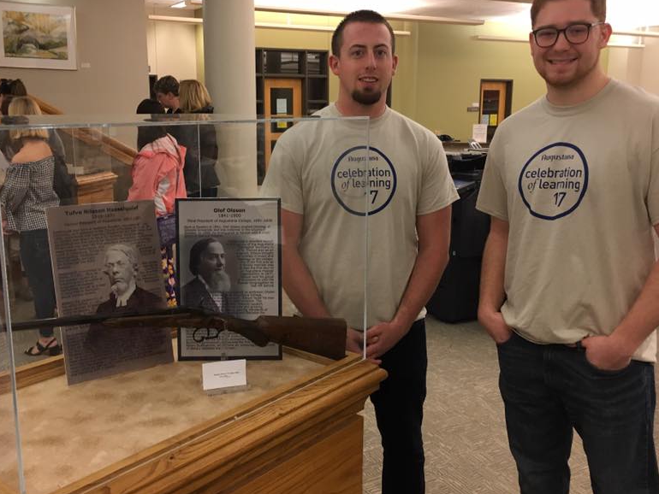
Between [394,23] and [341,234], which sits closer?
[341,234]

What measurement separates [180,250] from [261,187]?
0.66 feet

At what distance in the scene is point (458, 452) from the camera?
2.60m

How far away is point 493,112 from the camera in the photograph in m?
14.9

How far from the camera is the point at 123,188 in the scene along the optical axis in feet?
3.48

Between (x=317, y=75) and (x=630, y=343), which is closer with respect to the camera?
(x=630, y=343)

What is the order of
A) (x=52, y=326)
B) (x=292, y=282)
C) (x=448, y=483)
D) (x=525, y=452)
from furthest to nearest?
(x=448, y=483)
(x=525, y=452)
(x=292, y=282)
(x=52, y=326)

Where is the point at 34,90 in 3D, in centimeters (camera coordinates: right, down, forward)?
(-293, -156, 636)

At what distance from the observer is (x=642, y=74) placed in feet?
51.5

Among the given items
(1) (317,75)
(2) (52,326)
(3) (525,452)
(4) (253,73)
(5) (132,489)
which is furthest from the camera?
(1) (317,75)

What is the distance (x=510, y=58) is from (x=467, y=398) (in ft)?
42.8

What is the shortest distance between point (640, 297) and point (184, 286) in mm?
966

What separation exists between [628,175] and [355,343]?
2.29 ft

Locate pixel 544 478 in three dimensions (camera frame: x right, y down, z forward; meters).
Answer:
(0.55, 0.59, 1.66)

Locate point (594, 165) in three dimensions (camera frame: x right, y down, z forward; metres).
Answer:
(0.58, -0.18, 1.42)

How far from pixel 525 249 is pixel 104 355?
3.22 ft

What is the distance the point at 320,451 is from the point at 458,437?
5.65 feet

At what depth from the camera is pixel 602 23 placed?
144 cm

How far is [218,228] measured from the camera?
3.76 ft

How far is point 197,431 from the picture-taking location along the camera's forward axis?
0.97 m

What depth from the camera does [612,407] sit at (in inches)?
57.3

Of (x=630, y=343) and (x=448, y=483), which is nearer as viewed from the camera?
(x=630, y=343)

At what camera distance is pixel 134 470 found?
87 cm
